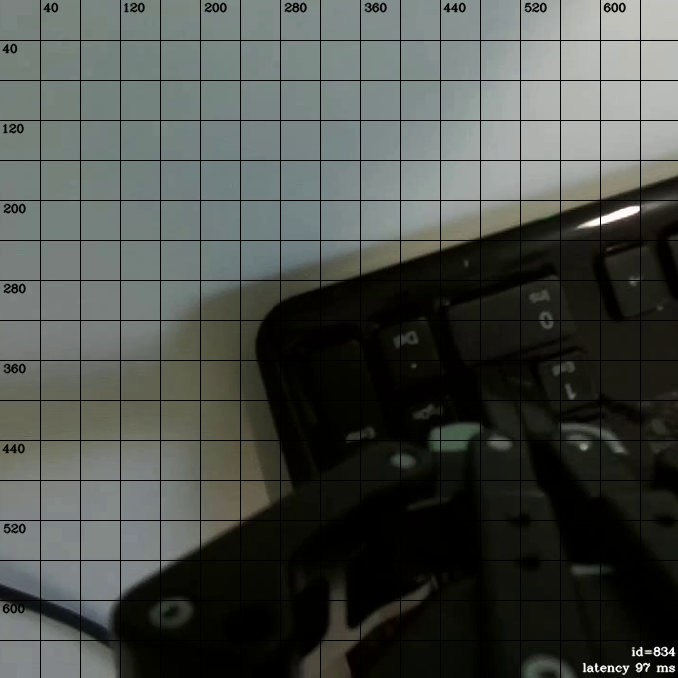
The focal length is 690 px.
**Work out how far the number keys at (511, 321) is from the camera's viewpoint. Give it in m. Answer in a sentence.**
The z-distance from the camera to the number keys at (511, 321) is 0.18 metres.

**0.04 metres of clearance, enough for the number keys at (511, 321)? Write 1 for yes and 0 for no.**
1

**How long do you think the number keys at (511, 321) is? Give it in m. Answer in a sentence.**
From one end to the other, the number keys at (511, 321) is roughly 0.03 metres.

